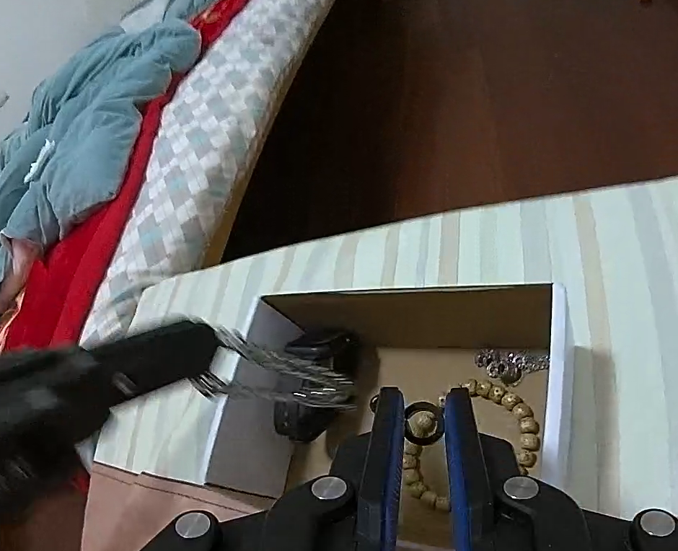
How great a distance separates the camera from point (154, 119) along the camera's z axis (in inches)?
27.60

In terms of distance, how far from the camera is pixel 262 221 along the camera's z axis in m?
1.245

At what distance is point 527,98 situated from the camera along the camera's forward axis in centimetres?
98.9

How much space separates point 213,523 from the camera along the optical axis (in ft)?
0.231

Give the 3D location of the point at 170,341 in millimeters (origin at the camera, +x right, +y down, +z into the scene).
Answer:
(-54, 20, 132)

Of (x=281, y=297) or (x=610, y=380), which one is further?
(x=281, y=297)

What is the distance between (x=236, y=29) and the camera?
0.874 meters

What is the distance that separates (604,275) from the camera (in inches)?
9.12

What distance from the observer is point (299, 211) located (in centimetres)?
118.2

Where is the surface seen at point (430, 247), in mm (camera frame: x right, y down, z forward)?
(65, -21, 313)

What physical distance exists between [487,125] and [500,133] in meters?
0.049

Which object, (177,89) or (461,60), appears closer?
(177,89)

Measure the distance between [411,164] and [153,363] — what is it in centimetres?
101.1

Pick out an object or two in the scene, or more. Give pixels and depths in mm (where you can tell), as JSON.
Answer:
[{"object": "small dark ring", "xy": [424, 425]}, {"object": "beaded bracelet", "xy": [524, 418]}, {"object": "bed", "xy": [195, 121], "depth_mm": 667}, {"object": "silver bracelet", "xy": [509, 359]}, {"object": "striped cloth", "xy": [656, 303], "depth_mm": 205}]

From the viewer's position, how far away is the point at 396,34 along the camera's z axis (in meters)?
1.537

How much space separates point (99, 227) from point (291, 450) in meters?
0.466

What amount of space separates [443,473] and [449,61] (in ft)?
4.332

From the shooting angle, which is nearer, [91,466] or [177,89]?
[91,466]
